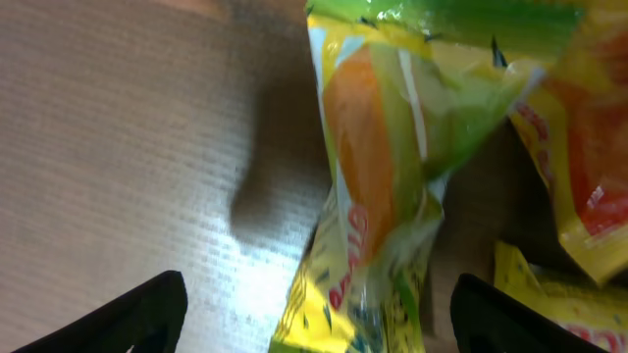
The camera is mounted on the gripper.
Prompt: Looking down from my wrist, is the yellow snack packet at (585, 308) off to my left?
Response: No.

